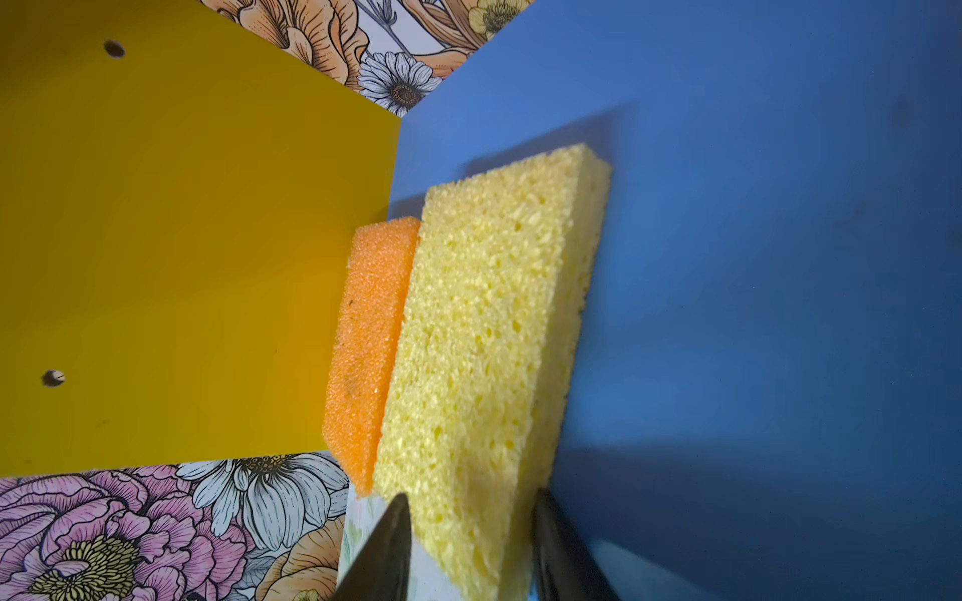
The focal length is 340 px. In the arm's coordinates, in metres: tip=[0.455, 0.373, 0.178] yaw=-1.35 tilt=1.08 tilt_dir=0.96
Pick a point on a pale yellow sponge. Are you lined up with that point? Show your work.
Pale yellow sponge: pixel (512, 224)
Where the gripper would land if it went straight down: (475, 509)
Gap right in the picture ≈ 0.019 m
Gap up in the picture ≈ 0.076 m
Picture right, in the arm's axes = (cos(yaw), sin(yaw)) = (cos(-1.35), sin(-1.35)) = (0.219, -0.976)
Picture up, in the arm's axes = (-sin(yaw), cos(yaw)) = (0.976, 0.219)
Move = gap right × picture right + gap up × picture up = 0.019 × (0.219, -0.976) + 0.076 × (0.976, 0.219) = (0.078, -0.002) m
Goal = tip + move = (0.455, 0.373) + (0.078, -0.002) = (0.533, 0.371) m
Length of the move = √(0.078² + (-0.002)²) = 0.078 m
Lined up (within 0.02 m)? 0.078 ≥ 0.02, so no
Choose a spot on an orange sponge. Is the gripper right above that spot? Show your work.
Orange sponge: pixel (386, 243)
Where the gripper would land if it went straight down: (475, 509)
Gap right in the picture ≈ -0.059 m
Gap up in the picture ≈ 0.097 m
Picture right, in the arm's axes = (cos(yaw), sin(yaw)) = (cos(-1.35), sin(-1.35)) = (0.219, -0.976)
Picture up, in the arm's axes = (-sin(yaw), cos(yaw)) = (0.976, 0.219)
Move = gap right × picture right + gap up × picture up = -0.059 × (0.219, -0.976) + 0.097 × (0.976, 0.219) = (0.082, 0.079) m
Goal = tip + move = (0.455, 0.373) + (0.082, 0.079) = (0.537, 0.452) m
Length of the move = √(0.082² + 0.079²) = 0.114 m
Lined up (within 0.02 m)? 0.114 ≥ 0.02, so no
